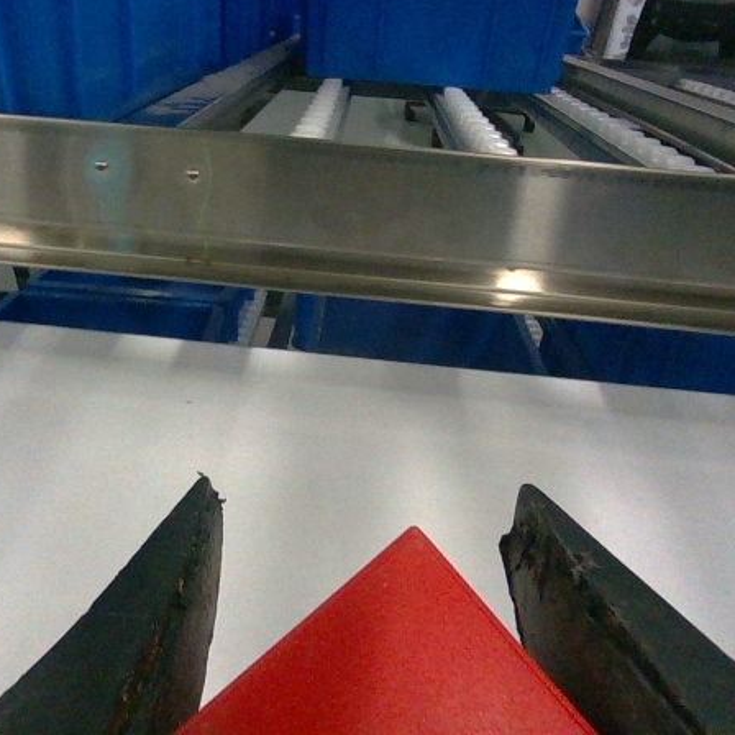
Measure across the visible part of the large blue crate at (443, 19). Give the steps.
True span ≈ 33.0 cm
Opposite edges: (305, 19), (575, 19)
Span in the image = 575 - 305 = 270 px
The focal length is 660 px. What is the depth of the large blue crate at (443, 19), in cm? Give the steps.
Distance from the camera = focal length · true span / span in the image = 660 · 33.0 / 270 = 80.7 cm
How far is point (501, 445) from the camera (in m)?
0.447
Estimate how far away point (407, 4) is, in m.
0.786
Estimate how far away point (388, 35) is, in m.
0.806
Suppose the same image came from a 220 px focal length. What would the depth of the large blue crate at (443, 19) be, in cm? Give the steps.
Distance from the camera = focal length · true span / span in the image = 220 · 33.0 / 270 = 26.9 cm
